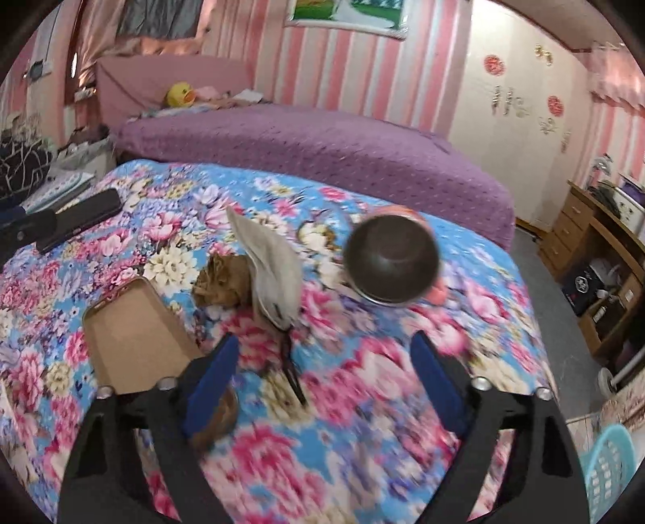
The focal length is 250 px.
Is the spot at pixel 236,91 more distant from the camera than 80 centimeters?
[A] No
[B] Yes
[B] Yes
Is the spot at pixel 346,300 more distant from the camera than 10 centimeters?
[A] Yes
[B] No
[A] Yes
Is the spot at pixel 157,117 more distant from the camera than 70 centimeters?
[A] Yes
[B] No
[A] Yes
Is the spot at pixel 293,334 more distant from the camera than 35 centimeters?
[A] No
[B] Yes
[A] No
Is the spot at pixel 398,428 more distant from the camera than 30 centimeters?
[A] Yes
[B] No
[B] No
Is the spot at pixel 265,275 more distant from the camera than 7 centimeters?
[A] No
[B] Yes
[B] Yes
